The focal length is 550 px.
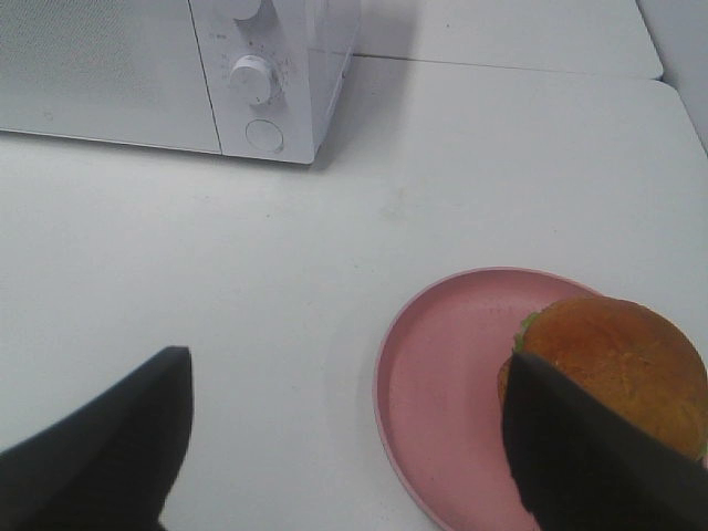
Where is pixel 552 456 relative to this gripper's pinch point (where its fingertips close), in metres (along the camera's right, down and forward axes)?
(0.035, 0.007, -0.020)

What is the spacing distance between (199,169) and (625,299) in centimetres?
40.1

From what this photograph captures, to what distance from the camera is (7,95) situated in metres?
0.532

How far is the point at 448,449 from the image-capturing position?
351mm

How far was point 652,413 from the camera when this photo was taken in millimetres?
252

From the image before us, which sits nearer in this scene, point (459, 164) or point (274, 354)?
point (274, 354)

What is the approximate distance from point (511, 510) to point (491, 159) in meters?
0.336

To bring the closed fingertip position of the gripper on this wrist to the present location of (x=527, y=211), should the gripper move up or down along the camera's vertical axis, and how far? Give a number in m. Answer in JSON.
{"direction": "up", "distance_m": 0.062}

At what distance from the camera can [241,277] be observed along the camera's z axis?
45.7 cm

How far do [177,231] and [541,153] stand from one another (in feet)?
1.190

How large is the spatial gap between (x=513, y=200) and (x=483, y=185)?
33 mm

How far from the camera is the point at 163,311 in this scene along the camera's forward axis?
43.4 centimetres

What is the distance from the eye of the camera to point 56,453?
2.91 inches

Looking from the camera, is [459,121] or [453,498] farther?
[459,121]

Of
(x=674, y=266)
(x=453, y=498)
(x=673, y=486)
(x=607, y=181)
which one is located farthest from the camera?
(x=607, y=181)

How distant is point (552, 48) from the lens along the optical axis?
0.700m

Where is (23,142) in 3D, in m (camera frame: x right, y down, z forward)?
(-0.346, -0.108, 0.584)

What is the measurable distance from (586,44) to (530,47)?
7.2cm

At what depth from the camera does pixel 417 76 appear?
26.02 inches

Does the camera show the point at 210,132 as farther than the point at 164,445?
Yes

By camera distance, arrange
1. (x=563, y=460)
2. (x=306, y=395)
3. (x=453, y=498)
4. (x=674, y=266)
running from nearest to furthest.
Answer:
(x=563, y=460) < (x=453, y=498) < (x=306, y=395) < (x=674, y=266)

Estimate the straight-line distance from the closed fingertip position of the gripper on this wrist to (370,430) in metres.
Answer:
0.263

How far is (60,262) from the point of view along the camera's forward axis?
1.543 ft

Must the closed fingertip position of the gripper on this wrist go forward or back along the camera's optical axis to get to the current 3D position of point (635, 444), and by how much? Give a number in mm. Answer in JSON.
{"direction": "back", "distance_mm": 35}

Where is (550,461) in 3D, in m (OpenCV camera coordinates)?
(0.035, 0.039, 0.101)

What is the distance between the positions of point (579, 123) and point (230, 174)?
37.0 cm

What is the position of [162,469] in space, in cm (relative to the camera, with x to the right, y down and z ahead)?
(-3.5, 4.0, 10.0)
